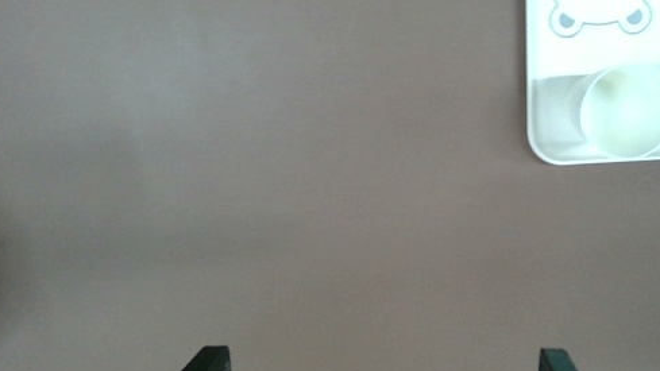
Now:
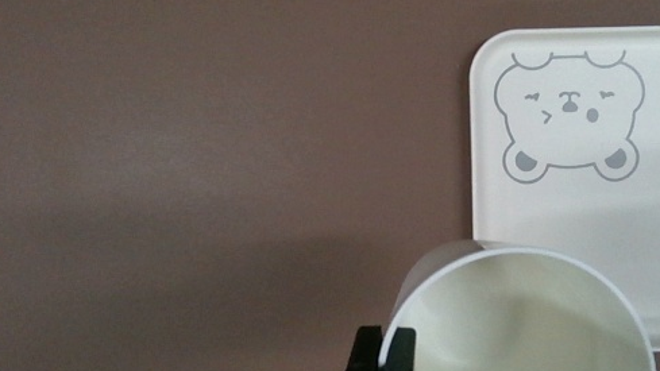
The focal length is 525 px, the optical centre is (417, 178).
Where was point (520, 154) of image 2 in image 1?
[562, 15]
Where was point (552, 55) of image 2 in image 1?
out of view
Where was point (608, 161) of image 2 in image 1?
[628, 18]
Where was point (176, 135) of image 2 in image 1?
[294, 7]
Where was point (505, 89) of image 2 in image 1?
out of view
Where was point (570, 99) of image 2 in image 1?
out of view
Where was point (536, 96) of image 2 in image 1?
out of view
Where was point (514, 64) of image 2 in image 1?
out of view
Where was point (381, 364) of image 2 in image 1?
on the gripper
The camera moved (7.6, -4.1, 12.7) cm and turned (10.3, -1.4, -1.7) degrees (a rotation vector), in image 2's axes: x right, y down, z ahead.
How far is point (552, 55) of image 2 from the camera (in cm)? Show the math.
Match in image 1: out of view, so can't triangulate
Depth by eye: about 36.0 cm
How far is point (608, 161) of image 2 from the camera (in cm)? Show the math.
Match in image 1: (628, 18)
Lens distortion: small
With the camera's turn undone = (628, 18) rotated by (-10.3, 1.4, 1.7) degrees = (638, 122)
Parallax in y = 122 - 161 = -39 px
Pixels from centre = 122 - 178 = -56 px
Depth = (focal length * move down - pixels from centre * move ahead) / parallax = (525 * (-4.1) - (-56) * 12.7) / (-39) = (-2152.5 - (-711.2)) / (-39) = -1441.3 / (-39) = 37.0 cm
